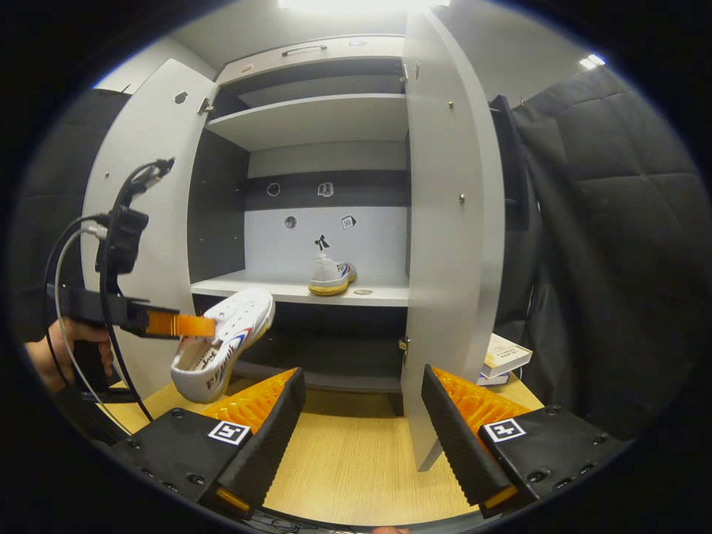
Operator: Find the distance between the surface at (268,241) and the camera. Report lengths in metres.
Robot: 0.674 m from the camera.
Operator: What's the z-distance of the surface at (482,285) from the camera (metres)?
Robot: About 0.121 m from the camera.
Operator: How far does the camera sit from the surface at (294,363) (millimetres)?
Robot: 470 mm or so.
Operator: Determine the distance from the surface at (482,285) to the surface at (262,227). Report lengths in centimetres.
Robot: roughly 67.0 cm
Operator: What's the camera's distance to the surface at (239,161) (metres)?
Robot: Roughly 0.582 m from the viewpoint.
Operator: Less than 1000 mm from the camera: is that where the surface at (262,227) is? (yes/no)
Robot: Yes.
